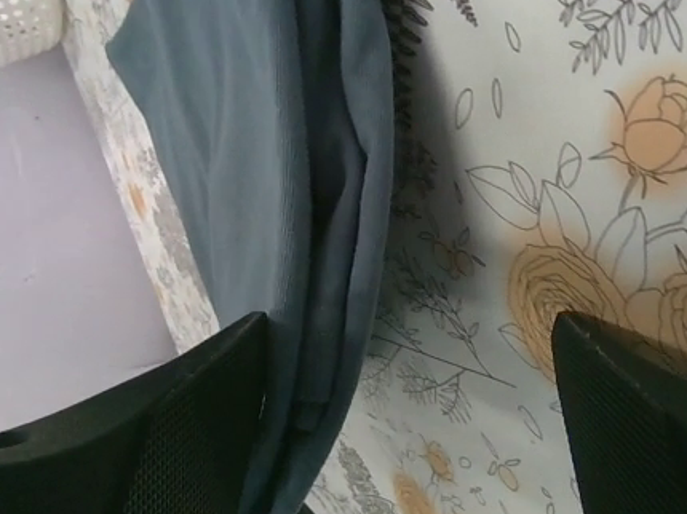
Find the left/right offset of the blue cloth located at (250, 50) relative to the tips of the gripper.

Around 4.2 cm to the left.

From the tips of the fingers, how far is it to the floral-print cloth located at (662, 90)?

It measures 7.6 cm.

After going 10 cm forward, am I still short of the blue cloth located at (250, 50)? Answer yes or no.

no

